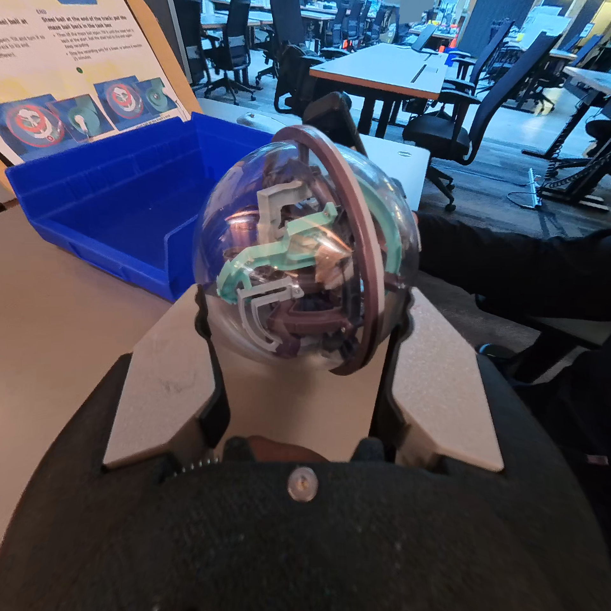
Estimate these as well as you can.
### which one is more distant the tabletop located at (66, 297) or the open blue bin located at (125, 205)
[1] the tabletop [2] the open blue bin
2

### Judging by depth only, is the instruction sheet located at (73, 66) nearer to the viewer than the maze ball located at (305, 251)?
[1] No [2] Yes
1

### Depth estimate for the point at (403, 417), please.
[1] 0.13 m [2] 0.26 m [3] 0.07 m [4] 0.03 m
3

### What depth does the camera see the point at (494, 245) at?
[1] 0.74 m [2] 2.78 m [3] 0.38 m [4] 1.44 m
3

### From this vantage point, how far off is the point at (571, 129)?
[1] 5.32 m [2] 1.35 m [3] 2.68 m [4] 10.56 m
3

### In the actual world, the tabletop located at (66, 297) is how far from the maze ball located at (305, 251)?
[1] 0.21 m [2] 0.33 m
2

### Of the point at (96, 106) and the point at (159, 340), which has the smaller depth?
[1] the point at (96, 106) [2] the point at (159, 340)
2

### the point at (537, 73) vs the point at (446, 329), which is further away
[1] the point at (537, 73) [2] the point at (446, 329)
1

